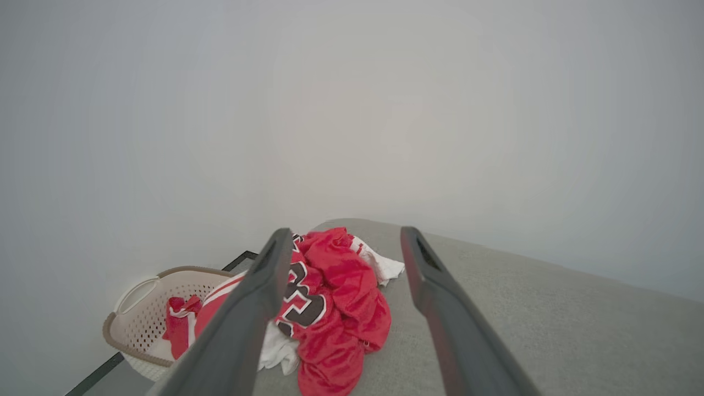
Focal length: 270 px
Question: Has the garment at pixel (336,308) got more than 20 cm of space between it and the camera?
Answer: Yes

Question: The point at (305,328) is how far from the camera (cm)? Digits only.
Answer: 26.0

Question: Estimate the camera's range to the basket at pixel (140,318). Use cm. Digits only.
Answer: 59.7

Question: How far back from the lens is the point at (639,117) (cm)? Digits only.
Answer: 45.6

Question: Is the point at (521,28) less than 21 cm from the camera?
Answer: No

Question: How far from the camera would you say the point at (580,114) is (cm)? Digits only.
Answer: 48.5

